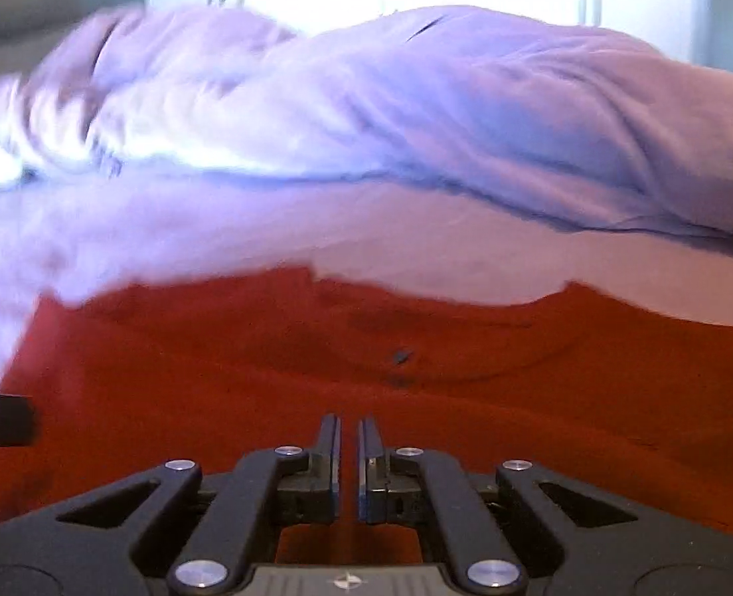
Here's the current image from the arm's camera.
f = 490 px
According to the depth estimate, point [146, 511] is 7 centimeters from the camera.
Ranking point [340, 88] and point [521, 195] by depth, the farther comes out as point [340, 88].
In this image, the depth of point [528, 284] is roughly 32 centimeters.
